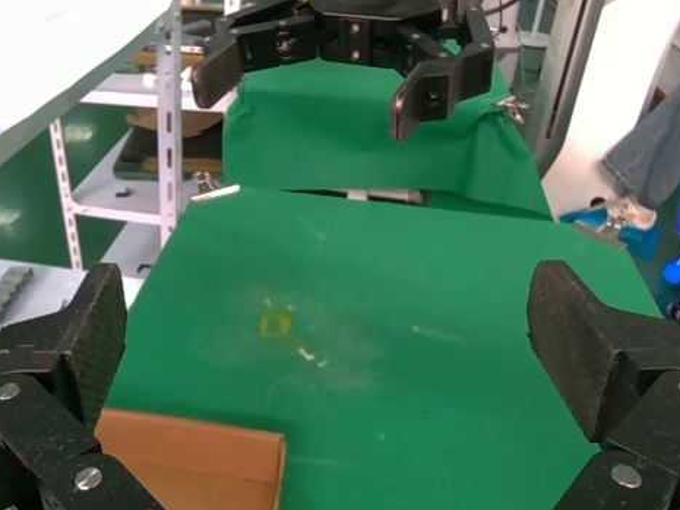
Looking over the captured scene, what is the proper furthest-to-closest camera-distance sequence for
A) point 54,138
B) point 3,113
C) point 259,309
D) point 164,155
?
point 54,138 > point 164,155 > point 259,309 > point 3,113

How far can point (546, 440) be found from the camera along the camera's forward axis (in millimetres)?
614

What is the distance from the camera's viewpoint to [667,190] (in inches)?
76.16

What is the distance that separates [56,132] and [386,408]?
1384 millimetres

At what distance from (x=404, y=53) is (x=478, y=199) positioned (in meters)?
1.15

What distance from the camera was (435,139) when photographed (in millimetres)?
1417

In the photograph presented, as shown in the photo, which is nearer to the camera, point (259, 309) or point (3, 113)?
point (3, 113)

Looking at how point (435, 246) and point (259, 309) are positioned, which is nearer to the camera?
point (259, 309)

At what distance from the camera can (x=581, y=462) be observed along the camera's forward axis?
602 mm

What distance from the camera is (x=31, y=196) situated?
220.2 cm

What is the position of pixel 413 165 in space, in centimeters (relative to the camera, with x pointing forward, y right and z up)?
(145.4, 16.1, 20.2)

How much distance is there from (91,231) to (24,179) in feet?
1.46

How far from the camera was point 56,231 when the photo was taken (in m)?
2.05

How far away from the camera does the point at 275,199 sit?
92.3cm

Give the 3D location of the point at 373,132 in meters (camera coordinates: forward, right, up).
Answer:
(1.407, 0.070, 0.271)

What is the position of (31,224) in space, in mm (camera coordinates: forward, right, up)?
(2075, -1052, 104)

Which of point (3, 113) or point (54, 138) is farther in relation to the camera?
point (54, 138)

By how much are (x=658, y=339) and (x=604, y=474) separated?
0.05 m

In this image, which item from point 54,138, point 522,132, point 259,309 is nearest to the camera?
point 259,309

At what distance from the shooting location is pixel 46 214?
212.4 cm

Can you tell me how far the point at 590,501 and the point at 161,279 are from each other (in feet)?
2.33

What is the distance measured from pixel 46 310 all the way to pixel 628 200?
1.70m

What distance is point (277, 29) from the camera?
33.4cm
